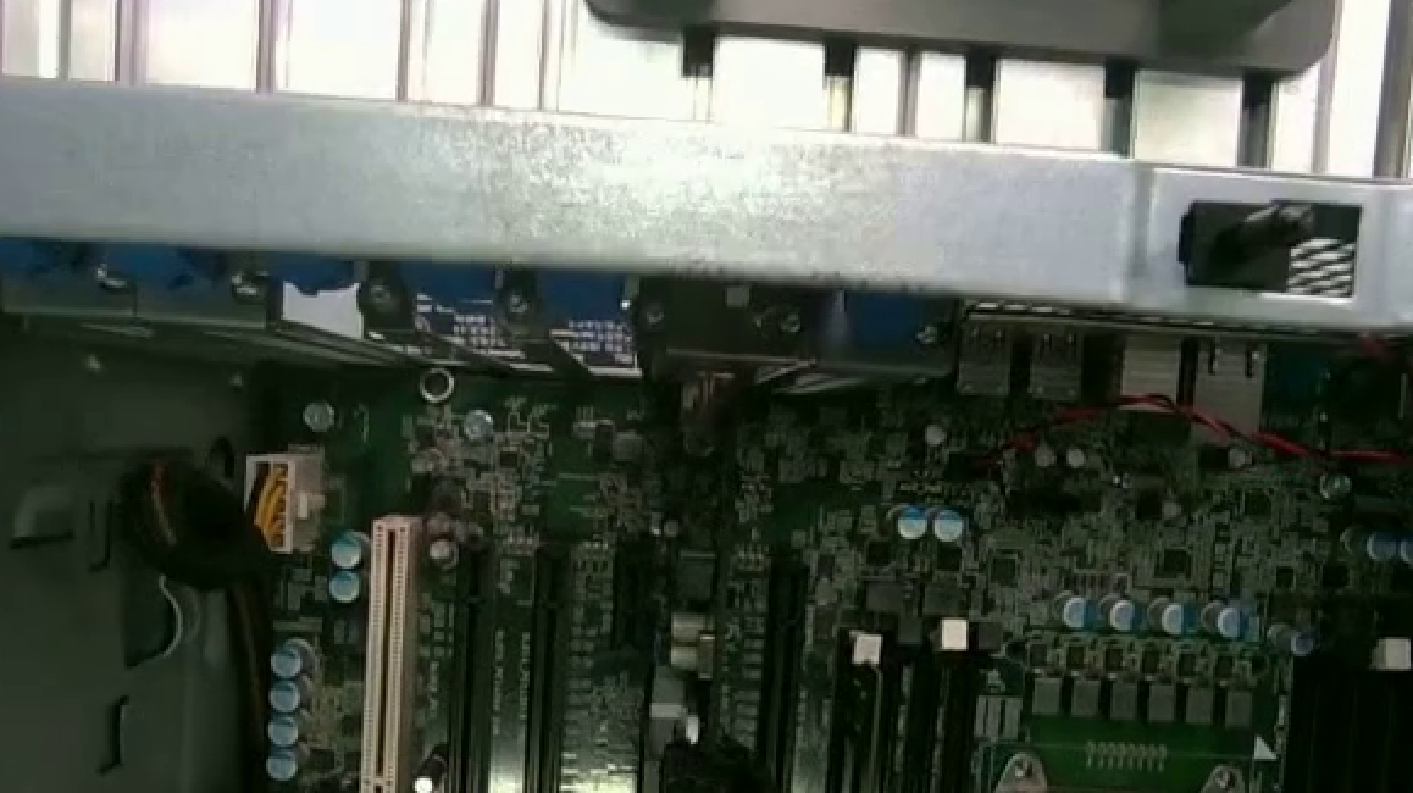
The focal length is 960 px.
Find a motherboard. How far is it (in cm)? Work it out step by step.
Pixel: (977, 618)
Edge pixels: (272, 667), (1410, 649)
Size in the image = √((1410 − 272)² + (667 − 649)²) = 1138 px
Actual size ≈ 28.9 cm
Distance = focal length × actual size / size in the image = 960 × 28.9 / 1138 = 24.4 cm
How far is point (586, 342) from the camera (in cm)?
15.6
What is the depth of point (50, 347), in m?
0.17
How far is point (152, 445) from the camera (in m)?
0.20
